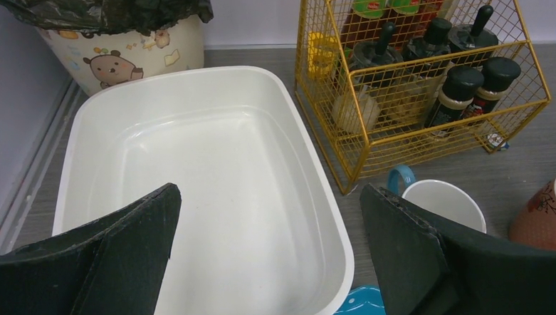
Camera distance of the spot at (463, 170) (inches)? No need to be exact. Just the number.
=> 18
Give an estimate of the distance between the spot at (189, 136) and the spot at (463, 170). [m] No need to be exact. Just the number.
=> 0.41
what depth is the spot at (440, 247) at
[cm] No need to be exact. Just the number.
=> 8
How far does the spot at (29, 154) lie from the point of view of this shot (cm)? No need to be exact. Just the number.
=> 50
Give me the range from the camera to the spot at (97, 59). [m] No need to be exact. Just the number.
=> 0.39
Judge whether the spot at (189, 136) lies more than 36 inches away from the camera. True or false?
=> False
